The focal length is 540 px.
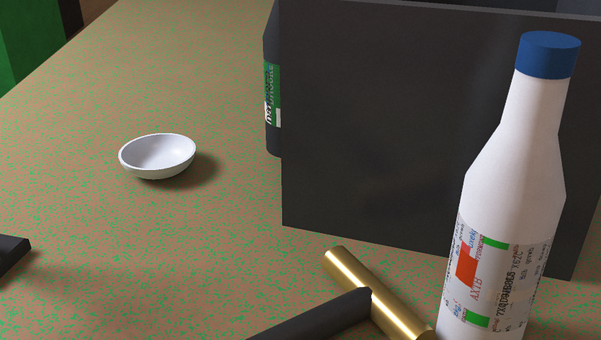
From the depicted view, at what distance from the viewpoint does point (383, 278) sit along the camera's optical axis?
1.526ft

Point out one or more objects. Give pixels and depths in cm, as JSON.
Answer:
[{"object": "bowl", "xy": [157, 155], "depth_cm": 63.5}, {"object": "bottle", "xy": [511, 201], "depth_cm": 31.3}]

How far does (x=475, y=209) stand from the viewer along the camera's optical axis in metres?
0.33

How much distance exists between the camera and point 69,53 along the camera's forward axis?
37.40 inches

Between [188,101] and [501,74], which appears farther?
[188,101]

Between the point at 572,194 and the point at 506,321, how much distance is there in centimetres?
12.9

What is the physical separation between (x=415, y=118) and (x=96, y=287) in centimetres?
29.8

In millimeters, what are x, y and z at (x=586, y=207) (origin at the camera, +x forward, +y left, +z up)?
(426, -224, -30)

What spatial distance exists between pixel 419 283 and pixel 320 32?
224 millimetres

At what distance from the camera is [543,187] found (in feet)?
1.02

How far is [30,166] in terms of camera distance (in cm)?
62.2

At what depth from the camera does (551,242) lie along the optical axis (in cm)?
33.5

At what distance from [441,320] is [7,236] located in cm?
38.2

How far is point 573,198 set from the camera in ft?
1.39

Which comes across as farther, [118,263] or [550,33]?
[118,263]

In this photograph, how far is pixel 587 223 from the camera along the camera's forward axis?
0.43 meters

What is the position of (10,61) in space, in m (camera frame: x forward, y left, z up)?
(2.089, 1.115, 0.419)

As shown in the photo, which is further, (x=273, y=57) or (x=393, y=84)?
(x=273, y=57)
